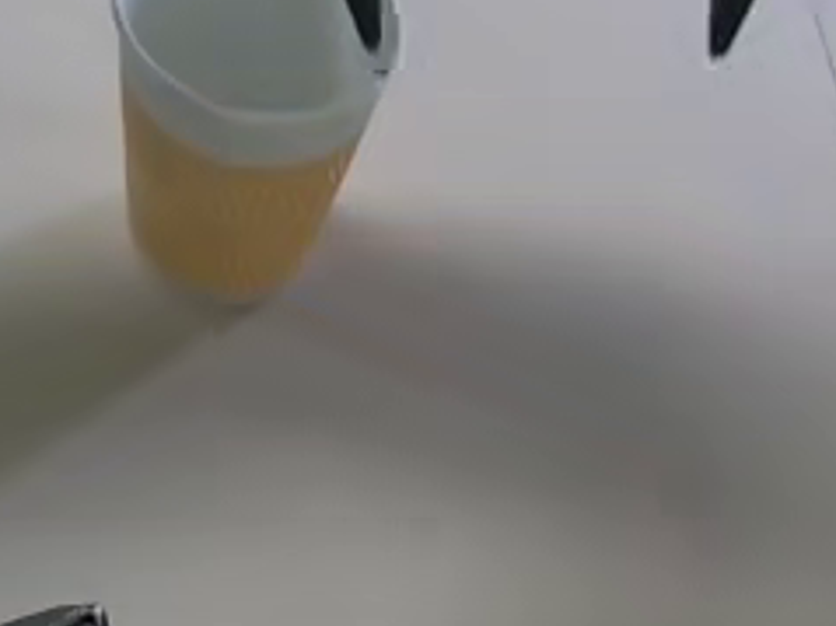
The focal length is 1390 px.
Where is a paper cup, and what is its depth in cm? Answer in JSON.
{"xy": [246, 75], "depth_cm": 36.1}
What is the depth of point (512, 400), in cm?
40.1
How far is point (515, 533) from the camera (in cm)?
38.1
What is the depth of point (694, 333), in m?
0.432
